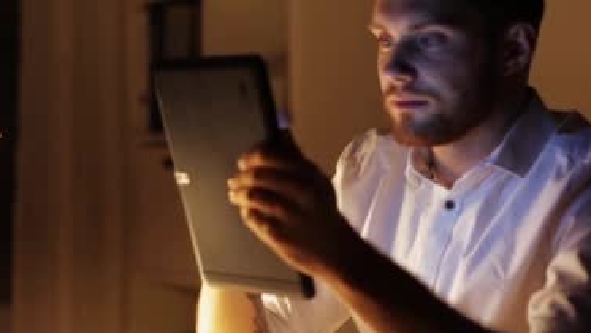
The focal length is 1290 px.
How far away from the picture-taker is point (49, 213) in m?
3.53

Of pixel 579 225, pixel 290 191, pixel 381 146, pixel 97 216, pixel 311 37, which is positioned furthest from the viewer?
pixel 97 216

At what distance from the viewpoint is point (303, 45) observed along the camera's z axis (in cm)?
306

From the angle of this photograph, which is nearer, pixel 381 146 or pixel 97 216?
pixel 381 146

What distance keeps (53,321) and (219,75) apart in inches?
89.3

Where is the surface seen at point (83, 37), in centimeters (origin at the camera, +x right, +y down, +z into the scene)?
(-59, -36, 359)

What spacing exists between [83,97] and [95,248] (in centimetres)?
42

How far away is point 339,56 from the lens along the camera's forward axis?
3123mm

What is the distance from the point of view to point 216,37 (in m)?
3.31

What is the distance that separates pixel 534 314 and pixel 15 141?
2495 mm

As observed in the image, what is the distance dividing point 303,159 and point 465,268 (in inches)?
18.7

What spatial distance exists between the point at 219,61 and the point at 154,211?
6.90 ft

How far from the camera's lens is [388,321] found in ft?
4.43

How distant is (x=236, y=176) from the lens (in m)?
1.45

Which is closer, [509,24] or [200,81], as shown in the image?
[200,81]

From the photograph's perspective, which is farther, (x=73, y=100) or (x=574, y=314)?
(x=73, y=100)

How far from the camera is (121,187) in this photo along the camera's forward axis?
363 centimetres

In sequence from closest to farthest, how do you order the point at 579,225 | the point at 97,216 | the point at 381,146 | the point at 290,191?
the point at 290,191, the point at 579,225, the point at 381,146, the point at 97,216

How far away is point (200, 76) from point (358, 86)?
174 cm

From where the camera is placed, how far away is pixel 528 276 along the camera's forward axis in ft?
5.55

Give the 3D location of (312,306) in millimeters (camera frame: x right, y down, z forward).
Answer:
(26, 210, 1941)

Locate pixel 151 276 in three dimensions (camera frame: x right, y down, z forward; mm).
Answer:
(-391, 299, 3515)

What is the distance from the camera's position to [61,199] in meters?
3.53
